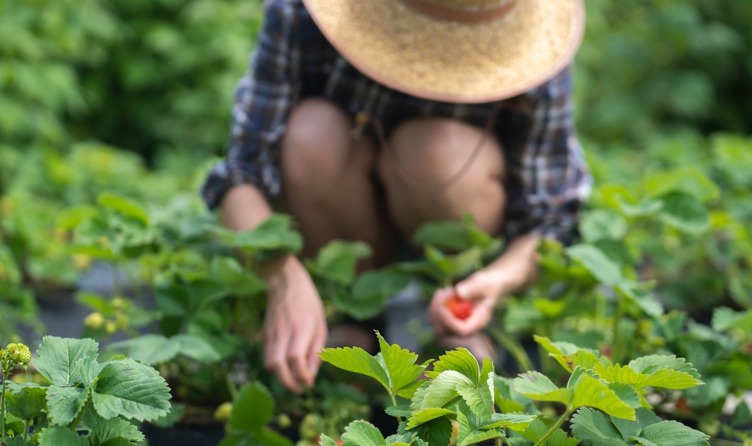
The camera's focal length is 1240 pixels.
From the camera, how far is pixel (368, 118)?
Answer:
The picture puts pixel (368, 118) at a depth of 50.8 in.
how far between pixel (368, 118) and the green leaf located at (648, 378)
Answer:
The segment joining pixel (368, 118) and the green leaf located at (648, 378) has a length of 19.2 in.
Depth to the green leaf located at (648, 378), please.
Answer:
Measured from the camera, the green leaf located at (648, 378) is 35.7 in away.
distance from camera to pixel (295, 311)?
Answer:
Relative to the camera, pixel (295, 311) sits at a depth of 45.7 in.
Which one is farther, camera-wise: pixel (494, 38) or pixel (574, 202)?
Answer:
Comparing pixel (574, 202) and pixel (494, 38), the more distant object is pixel (574, 202).
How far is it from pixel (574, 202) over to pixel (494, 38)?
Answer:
The distance of pixel (574, 202) from pixel (494, 38) is about 10.5 in.
